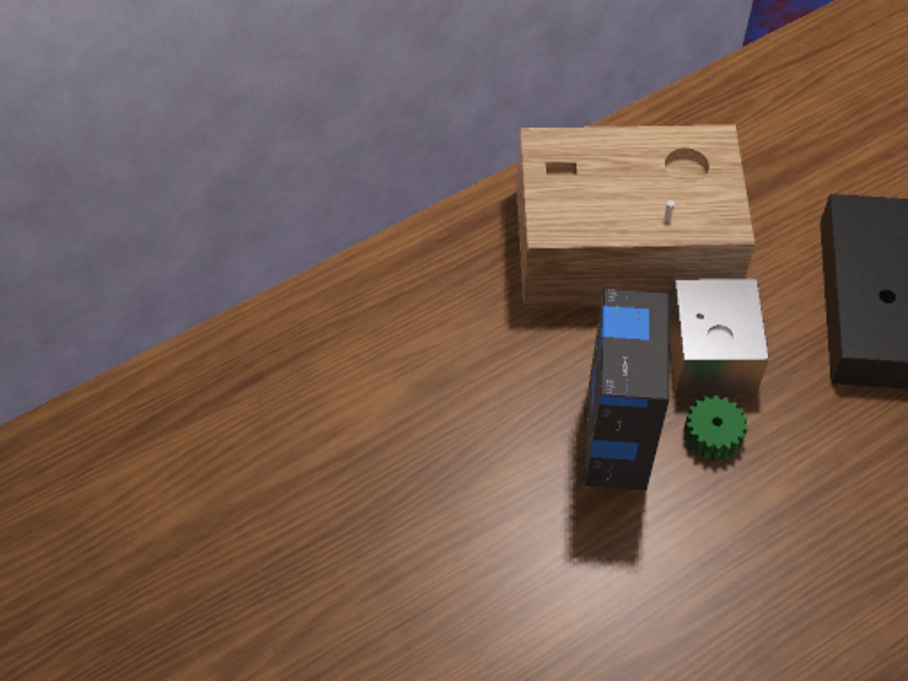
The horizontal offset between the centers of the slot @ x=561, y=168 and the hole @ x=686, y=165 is 9 centimetres.
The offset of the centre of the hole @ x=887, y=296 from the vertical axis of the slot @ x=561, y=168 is 23 centimetres.
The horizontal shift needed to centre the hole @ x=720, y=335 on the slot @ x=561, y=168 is 15 centimetres.
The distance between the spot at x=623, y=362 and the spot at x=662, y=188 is 18 centimetres.
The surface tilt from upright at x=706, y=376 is 0°.
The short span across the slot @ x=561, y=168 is 1 centimetre.
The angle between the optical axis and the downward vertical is 33°.
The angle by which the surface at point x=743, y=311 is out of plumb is 90°.
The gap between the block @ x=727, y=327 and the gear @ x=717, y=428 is 1 centimetre.
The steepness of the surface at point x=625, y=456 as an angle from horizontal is 90°.
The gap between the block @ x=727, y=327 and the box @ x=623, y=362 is 2 centimetres.
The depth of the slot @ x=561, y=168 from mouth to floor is 1 centimetre.
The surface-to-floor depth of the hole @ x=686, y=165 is 1 centimetre.
